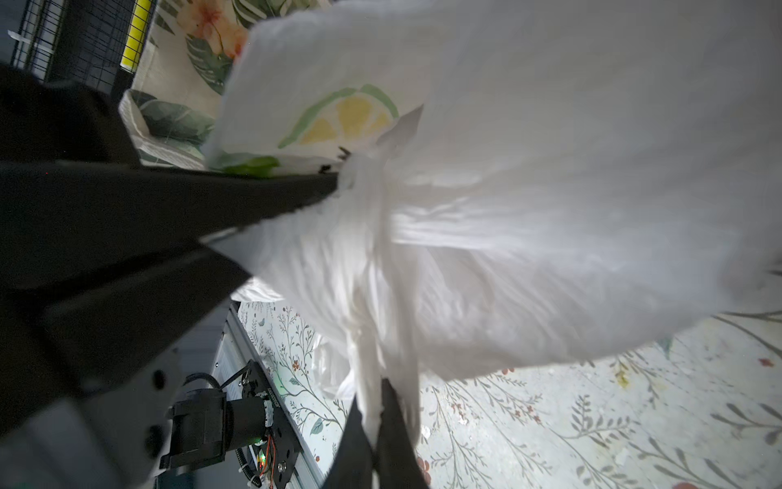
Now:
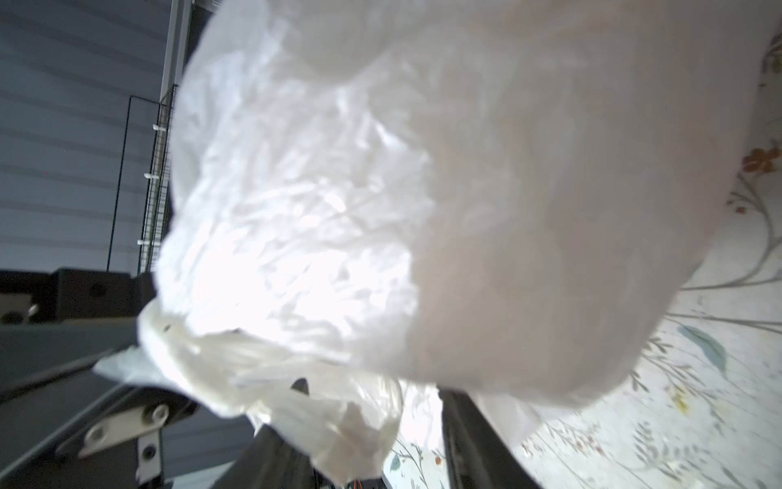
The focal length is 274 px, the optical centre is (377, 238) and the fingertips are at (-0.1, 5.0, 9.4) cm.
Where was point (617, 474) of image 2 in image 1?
[549, 441]
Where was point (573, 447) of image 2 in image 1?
[511, 415]
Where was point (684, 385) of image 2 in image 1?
[629, 362]
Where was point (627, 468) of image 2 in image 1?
[560, 436]
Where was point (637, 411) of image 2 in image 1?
[580, 385]
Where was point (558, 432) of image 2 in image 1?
[498, 402]
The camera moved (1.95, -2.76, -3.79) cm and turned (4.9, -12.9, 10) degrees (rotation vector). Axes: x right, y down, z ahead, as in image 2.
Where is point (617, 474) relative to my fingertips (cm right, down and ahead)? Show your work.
Match in image 1: (549, 441)
Lens distortion: small
Without the rotation = (549, 441) rotated by (-4.9, 12.9, -10) degrees = (720, 482)
Disparity in x = 720 - 617 = 103 px
Pixels from centre = 720 - 377 = 343 px
Depth = (focal length × move right - pixels from centre × move ahead) / disparity = (274 × 1.95 - 343 × (-3.79)) / 103 = (534.3 - (-1299.97)) / 103 = 1834.27 / 103 = 17.8 cm
Right of the camera ≈ 15.7 cm
Down from the camera ≈ 14.4 cm
From the fingertips = (right, down, depth) - fingertips = (15.7, 14.4, 17.8) - (-0.1, 5.0, 9.4) = (15.8, 9.4, 8.4) cm
Would closing now pinch that exact spot? no
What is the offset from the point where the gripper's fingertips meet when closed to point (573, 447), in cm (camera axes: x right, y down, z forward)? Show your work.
Match in image 1: (511, 415)
Lens distortion: small
Without the rotation = (511, 415) rotated by (-4.9, 12.9, -10) degrees = (652, 447)
Disparity in x = 652 - 573 = 79 px
Pixels from centre = 652 - 377 = 275 px
Depth = (focal length × move right - pixels from centre × move ahead) / disparity = (274 × 1.95 - 275 × (-3.79)) / 79 = (534.3 - (-1042.25)) / 79 = 1576.55 / 79 = 20.0 cm
Right of the camera ≈ 14.4 cm
Down from the camera ≈ 14.4 cm
From the fingertips = (right, down, depth) - fingertips = (14.4, 14.4, 20.0) - (-0.1, 5.0, 9.4) = (14.5, 9.4, 10.6) cm
Would closing now pinch that exact spot? no
